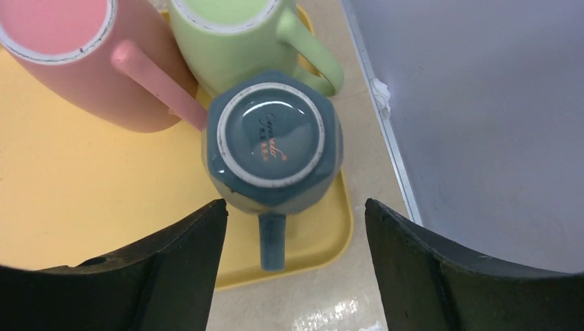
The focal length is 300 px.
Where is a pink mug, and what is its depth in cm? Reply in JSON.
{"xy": [76, 62], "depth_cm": 13.9}
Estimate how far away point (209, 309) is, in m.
0.116
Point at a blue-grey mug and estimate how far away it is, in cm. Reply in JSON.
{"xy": [274, 141], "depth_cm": 13.2}
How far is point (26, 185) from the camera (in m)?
0.228
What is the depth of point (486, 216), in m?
0.212
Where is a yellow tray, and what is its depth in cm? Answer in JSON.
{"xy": [82, 207], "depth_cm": 23.0}
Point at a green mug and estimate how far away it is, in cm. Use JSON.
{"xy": [235, 41], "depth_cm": 14.9}
